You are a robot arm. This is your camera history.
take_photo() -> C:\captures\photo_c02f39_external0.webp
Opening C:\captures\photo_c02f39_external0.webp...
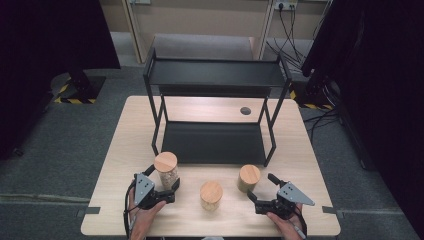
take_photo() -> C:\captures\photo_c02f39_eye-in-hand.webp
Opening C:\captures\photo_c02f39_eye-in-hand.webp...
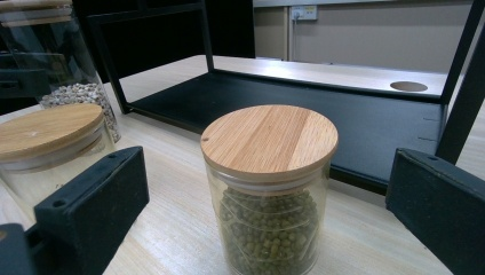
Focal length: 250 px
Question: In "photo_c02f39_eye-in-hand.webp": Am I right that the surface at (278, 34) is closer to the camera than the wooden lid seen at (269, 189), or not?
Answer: no

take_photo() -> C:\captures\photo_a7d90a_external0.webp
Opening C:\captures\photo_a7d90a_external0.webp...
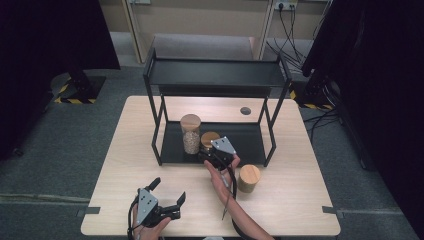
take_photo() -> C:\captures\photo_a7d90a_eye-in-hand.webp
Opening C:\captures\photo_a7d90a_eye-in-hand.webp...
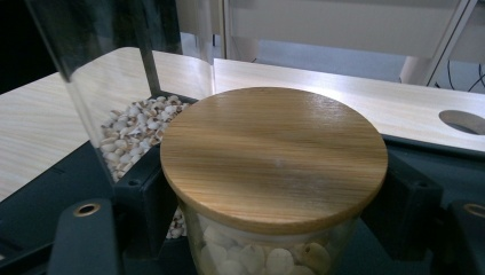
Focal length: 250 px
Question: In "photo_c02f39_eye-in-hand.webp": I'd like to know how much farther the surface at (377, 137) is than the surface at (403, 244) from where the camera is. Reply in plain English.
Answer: The range offset of the surface at (377, 137) beyond the surface at (403, 244) is 10.6 cm.

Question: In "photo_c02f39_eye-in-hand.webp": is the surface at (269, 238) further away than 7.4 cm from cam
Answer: yes

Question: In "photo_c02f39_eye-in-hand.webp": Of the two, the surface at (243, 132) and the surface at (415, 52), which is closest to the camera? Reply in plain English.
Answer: Of the surface at (243, 132) and the surface at (415, 52), nearest the camera position is the surface at (243, 132).

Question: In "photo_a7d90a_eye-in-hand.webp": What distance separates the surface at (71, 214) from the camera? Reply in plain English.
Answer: The surface at (71, 214) is at a depth of 6.3 cm.

